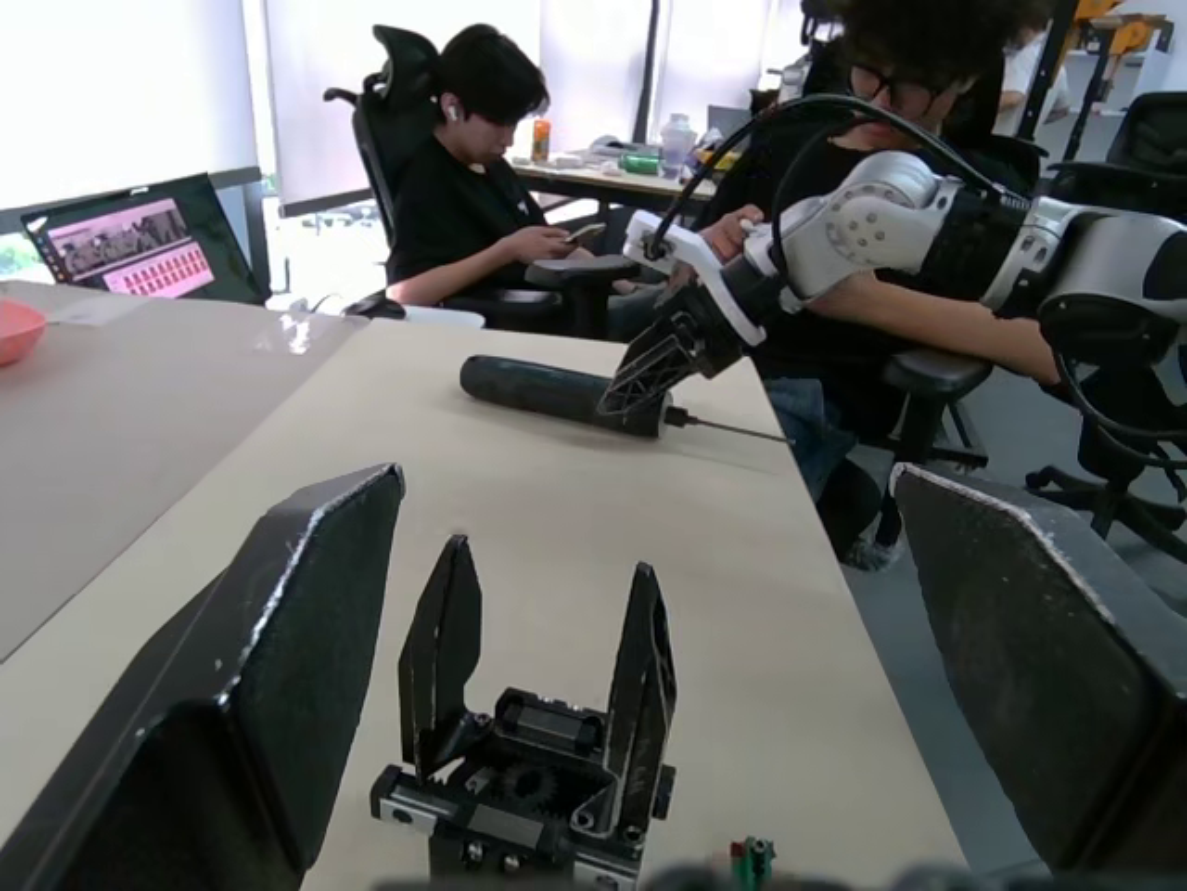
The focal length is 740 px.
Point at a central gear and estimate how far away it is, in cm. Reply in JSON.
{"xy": [529, 784], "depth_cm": 21.1}
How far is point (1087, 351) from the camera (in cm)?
37.0
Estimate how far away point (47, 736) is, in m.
0.277
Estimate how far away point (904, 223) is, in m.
0.403
